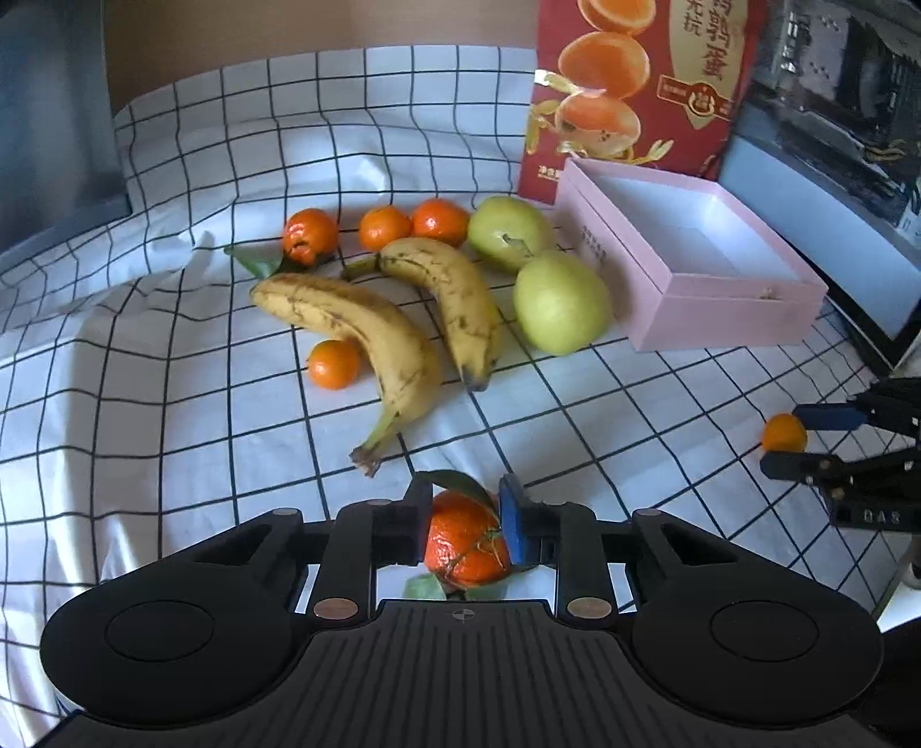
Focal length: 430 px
The camera's distance to the small mandarin comes out to 9.2 in.
The red snack bag lies at roughly 12.6 in from the camera.
distance from the checked cloth near (172, 403) to the open pink box near (719, 323) is roughly 15.0 in
Seen from the camera, of the open pink box and the checked cloth the further one is the open pink box.
The small mandarin is roughly 1.2 in across.
